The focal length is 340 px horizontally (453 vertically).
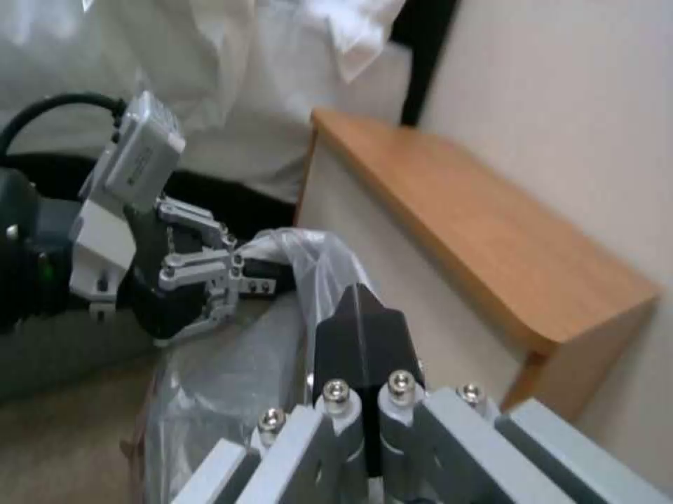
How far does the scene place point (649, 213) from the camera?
0.452 m

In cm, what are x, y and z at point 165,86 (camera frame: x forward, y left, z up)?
(40.4, 20.5, 15.0)

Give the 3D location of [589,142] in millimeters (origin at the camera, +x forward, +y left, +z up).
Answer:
(503, -377, 125)

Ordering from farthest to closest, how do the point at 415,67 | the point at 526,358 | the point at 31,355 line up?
the point at 415,67 > the point at 31,355 > the point at 526,358

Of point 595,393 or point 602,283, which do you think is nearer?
point 602,283

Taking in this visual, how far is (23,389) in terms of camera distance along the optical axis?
0.546 meters

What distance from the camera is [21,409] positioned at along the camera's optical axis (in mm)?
543

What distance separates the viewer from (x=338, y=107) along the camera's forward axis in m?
0.603

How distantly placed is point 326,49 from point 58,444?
2.086ft

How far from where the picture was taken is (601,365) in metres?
0.423

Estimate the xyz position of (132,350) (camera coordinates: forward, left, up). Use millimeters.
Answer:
(619, 373, -133)

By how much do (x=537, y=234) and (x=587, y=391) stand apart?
7.70 inches

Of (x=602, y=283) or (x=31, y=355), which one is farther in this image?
(x=31, y=355)

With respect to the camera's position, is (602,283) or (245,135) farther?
(245,135)

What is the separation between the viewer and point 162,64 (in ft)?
1.283

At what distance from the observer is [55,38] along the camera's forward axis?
33.7 centimetres

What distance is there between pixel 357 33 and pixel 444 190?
0.279 metres

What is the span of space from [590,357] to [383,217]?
0.241 metres

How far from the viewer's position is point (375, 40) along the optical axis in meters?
0.588

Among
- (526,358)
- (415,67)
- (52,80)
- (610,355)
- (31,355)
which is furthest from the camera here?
(415,67)

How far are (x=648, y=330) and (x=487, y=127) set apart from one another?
340 millimetres

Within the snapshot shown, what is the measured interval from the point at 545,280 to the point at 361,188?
214 millimetres

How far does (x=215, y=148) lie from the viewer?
50.5cm
